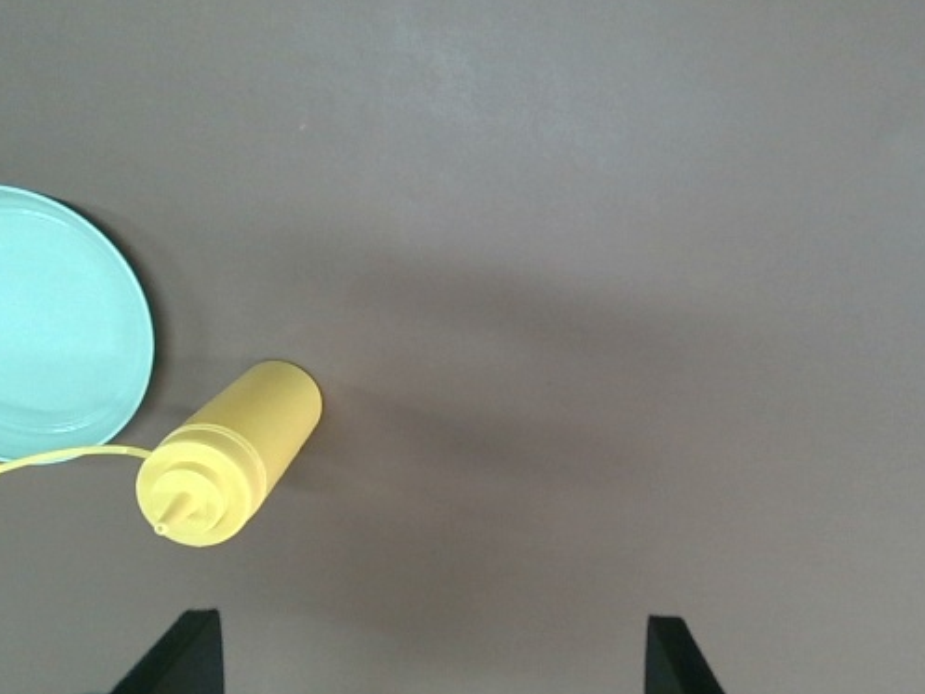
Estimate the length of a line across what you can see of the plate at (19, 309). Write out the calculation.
Physical size ≈ 19.3 cm
Edge pixels: (21, 190), (21, 454)
Size in the image = 454 − 190 = 264 px
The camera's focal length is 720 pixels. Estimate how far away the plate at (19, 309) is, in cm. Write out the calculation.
Distance = focal length × physical size / size in the image = 720 × 19.3 / 264 = 52.6 cm
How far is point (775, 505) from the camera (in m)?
0.56
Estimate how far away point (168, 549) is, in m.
0.57
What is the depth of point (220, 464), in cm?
37.3
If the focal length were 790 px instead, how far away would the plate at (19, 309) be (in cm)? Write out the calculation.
Distance = focal length × physical size / size in the image = 790 × 19.3 / 264 = 57.8 cm
